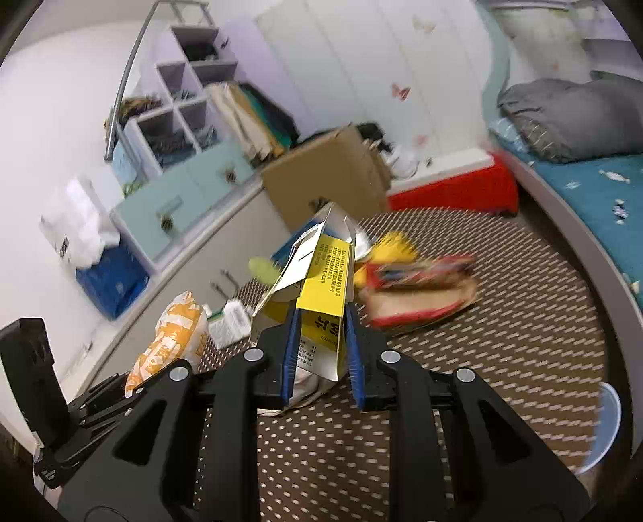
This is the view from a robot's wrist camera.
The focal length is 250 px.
**Which sits further from the lens, the yellow carton at pixel (x=321, y=304) or the spot at pixel (x=428, y=406)?**
yellow carton at pixel (x=321, y=304)

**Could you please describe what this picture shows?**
A black gripper holds an open box in a cluttered room, with a covered table, more packages, shelves and a bed around it.

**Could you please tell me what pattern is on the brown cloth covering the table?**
It has rows of small, light-coloured marks repeated across it.

**Next, the distance between the spot at pixel (x=164, y=121) and the spot at pixel (x=428, y=406). (in cm) No need to be exact. Just the number.**
130

**Estimate the true distance between the yellow carton at pixel (x=321, y=304) and the spot at pixel (x=468, y=74). (in cm) No need to be exact. Just the number.**
170

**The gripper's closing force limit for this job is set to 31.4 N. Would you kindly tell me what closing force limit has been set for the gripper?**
The closing force limit is set to 31.4 N.

